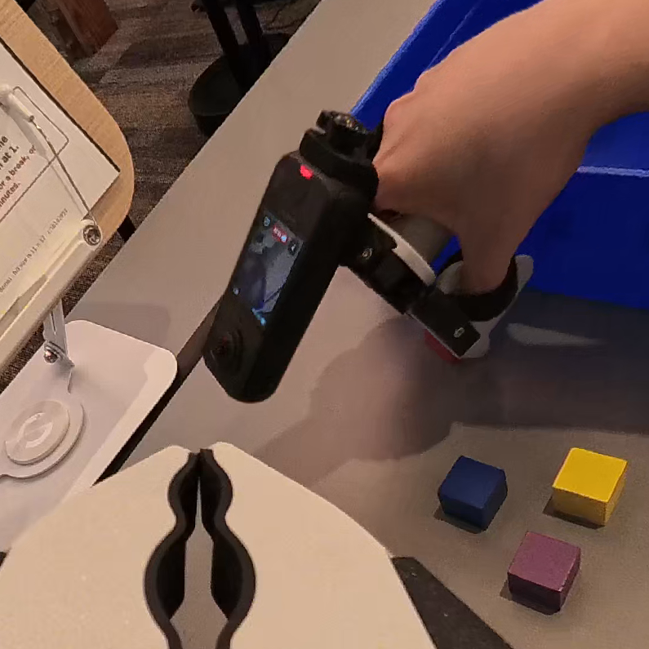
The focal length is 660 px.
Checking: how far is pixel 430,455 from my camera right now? 40.1 cm.
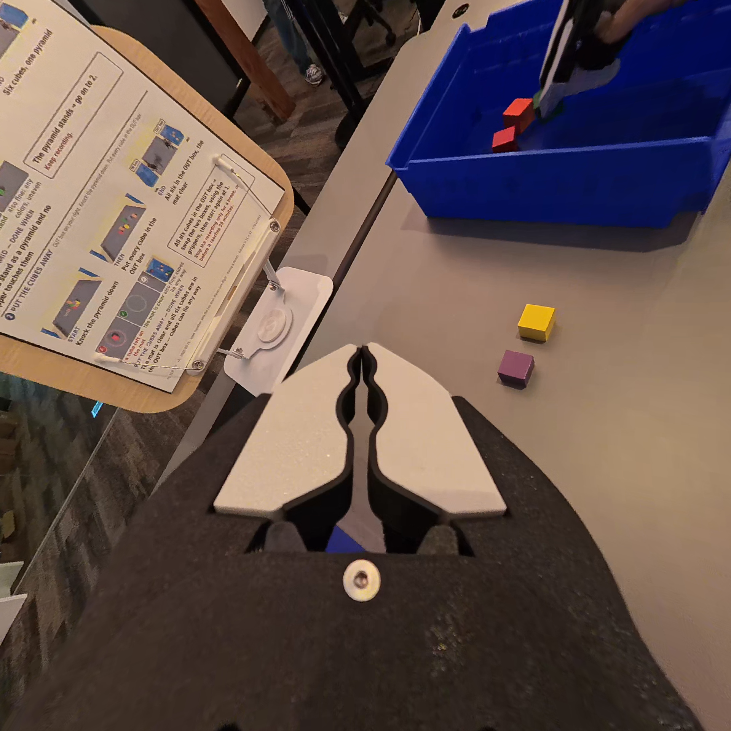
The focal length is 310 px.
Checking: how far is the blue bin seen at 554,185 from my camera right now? 29.2 cm.
